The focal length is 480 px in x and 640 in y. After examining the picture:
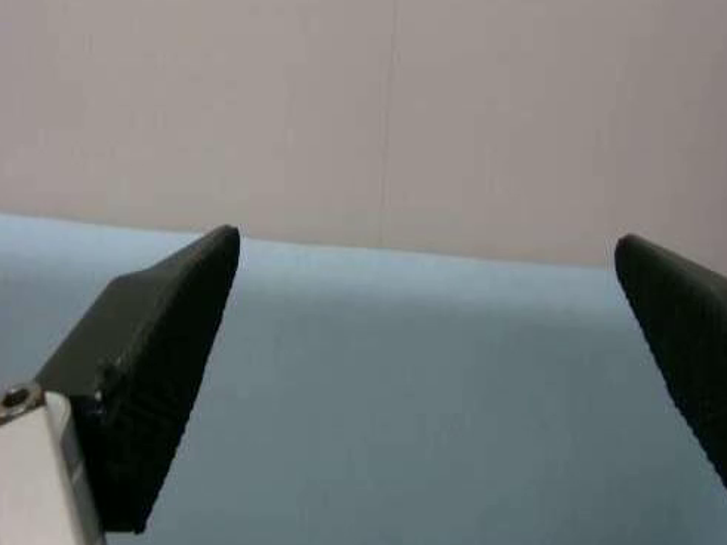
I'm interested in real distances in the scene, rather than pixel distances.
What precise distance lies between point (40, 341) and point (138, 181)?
0.202m

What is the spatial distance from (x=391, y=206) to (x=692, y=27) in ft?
1.560

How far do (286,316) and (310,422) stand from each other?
116mm

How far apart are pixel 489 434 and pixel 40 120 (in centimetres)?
66.5

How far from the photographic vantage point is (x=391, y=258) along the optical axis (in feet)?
2.142

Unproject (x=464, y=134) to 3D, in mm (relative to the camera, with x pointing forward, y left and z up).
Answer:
(650, -140, 143)

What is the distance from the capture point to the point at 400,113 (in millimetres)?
636

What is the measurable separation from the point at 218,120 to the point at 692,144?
67.3 centimetres

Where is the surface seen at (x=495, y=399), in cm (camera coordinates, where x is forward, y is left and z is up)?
(66.9, -18.7, -13.4)

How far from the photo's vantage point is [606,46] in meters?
0.646

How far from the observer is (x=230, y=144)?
627mm

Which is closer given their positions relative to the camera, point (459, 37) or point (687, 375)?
point (687, 375)

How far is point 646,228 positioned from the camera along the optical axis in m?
0.699

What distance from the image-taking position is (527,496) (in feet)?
2.261

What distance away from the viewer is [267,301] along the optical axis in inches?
25.09

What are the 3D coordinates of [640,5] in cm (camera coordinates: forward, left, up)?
(63.5, -38.7, 28.0)

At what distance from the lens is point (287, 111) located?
2.051 ft

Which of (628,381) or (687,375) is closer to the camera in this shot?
(687,375)

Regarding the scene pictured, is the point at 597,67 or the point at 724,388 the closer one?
the point at 724,388

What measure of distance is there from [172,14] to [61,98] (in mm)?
160

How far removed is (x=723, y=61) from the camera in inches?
25.88
